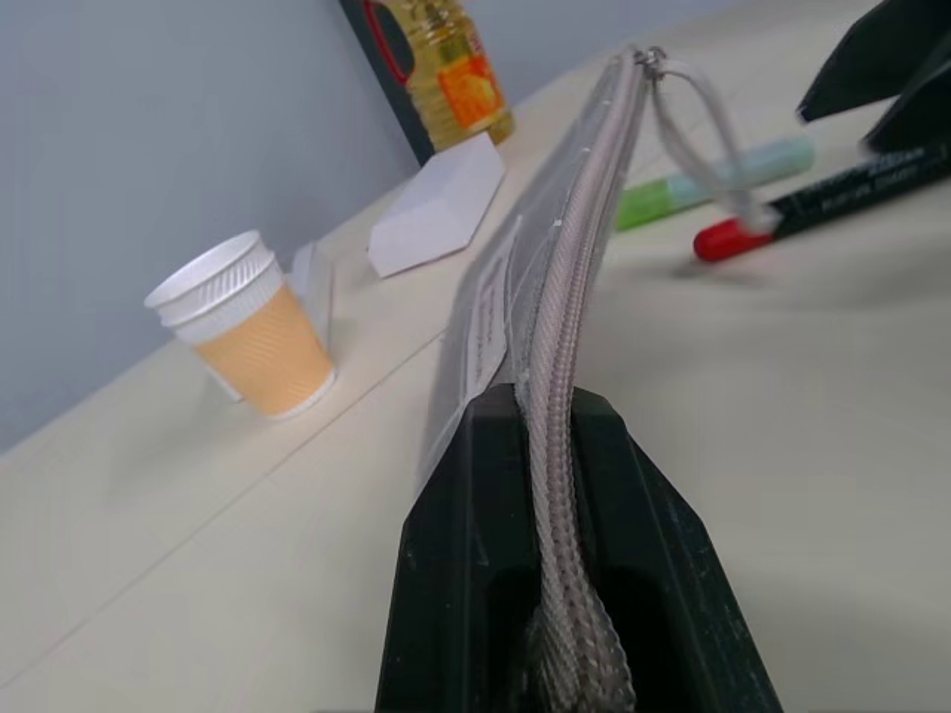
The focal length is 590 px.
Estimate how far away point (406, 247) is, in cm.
45.8
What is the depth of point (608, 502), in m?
0.064
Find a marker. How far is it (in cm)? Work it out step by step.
Position in the image: (899, 171)
Edges: (817, 184), (830, 219)
Span in pixels = sqrt((830 - 817)^2 + (219 - 184)^2) = 37 px
Actual span ≈ 1.7 cm
Distance from the camera = focal length * actual span / span in pixels = 590 * 1.7 / 37 = 27.1 cm
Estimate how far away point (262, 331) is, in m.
0.332
